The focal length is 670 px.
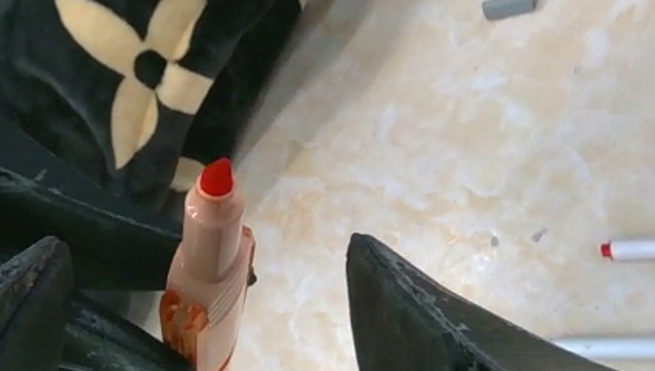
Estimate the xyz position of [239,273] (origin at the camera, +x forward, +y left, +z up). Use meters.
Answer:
(0.132, 0.018, -0.017)

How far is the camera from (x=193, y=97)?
47.8 cm

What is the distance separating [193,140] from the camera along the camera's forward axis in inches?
20.47

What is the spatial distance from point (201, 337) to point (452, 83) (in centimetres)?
35.0

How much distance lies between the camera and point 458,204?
16.82 inches

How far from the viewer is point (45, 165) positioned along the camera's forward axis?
0.520 feet

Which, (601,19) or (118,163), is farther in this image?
(118,163)

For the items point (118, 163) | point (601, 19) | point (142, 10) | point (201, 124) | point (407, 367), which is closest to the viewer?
point (407, 367)

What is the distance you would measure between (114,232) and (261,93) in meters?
0.412

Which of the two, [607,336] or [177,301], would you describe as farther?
[607,336]

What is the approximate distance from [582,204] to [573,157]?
1.09 inches

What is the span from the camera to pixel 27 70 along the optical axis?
17.76 inches

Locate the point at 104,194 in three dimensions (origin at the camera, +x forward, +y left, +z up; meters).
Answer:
(0.159, 0.055, -0.002)

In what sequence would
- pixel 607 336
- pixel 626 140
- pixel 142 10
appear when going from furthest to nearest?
pixel 142 10 > pixel 626 140 > pixel 607 336

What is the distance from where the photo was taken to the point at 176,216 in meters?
0.572

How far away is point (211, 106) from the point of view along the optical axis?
51.1cm

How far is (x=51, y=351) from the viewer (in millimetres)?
126

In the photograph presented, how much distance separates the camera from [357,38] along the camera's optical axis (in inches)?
20.39

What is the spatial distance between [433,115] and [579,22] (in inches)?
4.00

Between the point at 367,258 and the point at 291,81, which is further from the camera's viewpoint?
the point at 291,81

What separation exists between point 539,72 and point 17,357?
1.237 feet

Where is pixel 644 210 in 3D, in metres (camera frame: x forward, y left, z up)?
(0.366, -0.158, -0.012)

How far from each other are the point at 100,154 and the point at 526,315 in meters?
0.302
